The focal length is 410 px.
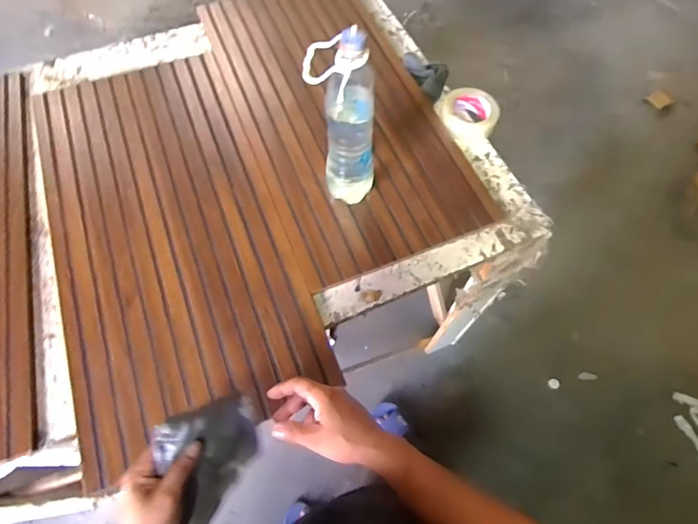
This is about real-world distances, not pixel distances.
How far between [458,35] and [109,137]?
185.0 centimetres

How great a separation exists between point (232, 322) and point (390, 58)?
0.641m

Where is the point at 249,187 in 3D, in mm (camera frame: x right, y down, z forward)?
(-181, -136, 740)

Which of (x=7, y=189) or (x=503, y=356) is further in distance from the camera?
(x=503, y=356)

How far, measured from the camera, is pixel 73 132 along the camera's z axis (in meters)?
0.781

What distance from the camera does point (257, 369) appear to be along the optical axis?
1.967 feet

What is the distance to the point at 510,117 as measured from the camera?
205.7cm

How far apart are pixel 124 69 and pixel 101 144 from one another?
8.11 inches

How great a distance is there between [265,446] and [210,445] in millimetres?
909

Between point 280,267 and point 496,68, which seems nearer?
point 280,267

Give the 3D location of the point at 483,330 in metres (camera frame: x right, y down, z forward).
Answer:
(0.465, 0.236, 1.405)

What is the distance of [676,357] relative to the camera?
1.602 meters

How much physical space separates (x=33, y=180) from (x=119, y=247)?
0.779ft

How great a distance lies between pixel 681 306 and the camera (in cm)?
168.1

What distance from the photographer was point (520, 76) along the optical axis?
201.1 centimetres

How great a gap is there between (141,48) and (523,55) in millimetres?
1780

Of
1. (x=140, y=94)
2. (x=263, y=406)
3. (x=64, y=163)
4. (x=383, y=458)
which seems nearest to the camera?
(x=383, y=458)

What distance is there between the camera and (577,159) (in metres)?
1.912

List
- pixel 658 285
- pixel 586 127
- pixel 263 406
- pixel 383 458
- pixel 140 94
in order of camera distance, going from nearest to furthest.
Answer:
1. pixel 383 458
2. pixel 263 406
3. pixel 140 94
4. pixel 658 285
5. pixel 586 127

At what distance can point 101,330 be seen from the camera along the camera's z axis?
632 mm

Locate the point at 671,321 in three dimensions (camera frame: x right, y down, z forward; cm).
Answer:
(131.9, 24.2, 166.8)

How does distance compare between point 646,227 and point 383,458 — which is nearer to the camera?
point 383,458

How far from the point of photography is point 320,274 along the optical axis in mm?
679
